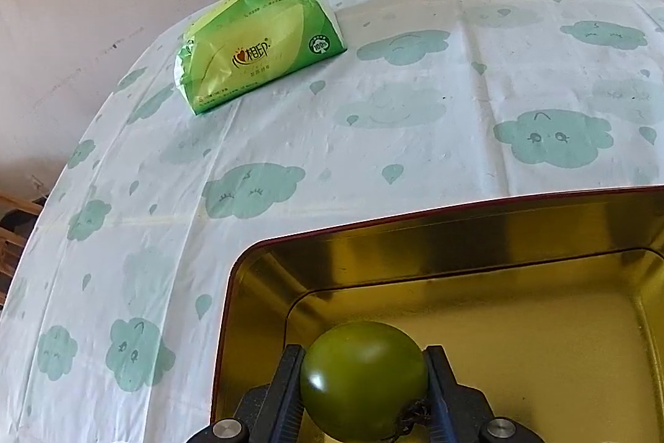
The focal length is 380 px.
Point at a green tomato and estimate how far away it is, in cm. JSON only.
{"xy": [361, 370], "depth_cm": 9.6}
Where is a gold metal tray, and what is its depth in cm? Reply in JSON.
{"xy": [599, 317], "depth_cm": 13.0}
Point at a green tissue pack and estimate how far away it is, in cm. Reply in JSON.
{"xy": [275, 26], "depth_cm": 23.5}
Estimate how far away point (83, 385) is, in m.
0.19
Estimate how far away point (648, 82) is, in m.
0.17
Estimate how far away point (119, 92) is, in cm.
40.2
